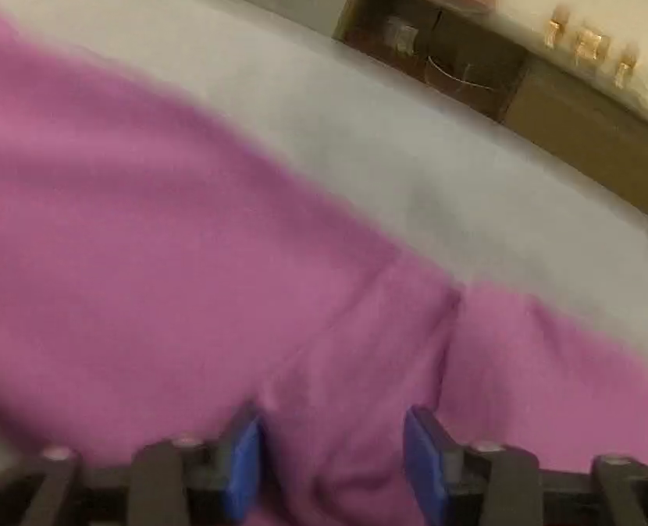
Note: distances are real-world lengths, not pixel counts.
[request] Calculate the distance from point [584, 140] to point [350, 149].
[reply] 118.7 cm
[request] Would you say point [603, 156] lies more than 200 cm from where the camera is? (yes/no)
[reply] no
[request] Between point [514, 407] and point [165, 463], which is at greater depth?
[reply] point [514, 407]
[request] Point [325, 388] and point [584, 140]: which is further from the camera?
[reply] point [584, 140]
[request] Which is the far one, point [350, 149] or point [574, 0]?
[reply] point [574, 0]
[request] Point [514, 407] from point [165, 463], distance?
[reply] 9.9 cm
